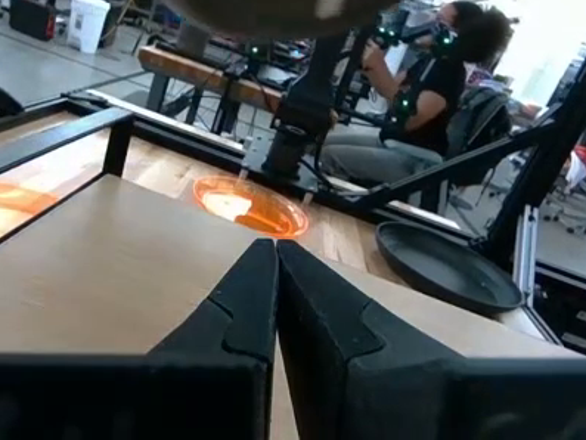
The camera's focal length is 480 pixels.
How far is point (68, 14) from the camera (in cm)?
436.8
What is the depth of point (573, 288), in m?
0.73
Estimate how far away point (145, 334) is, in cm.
37.4
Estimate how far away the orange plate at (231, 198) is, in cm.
64.0
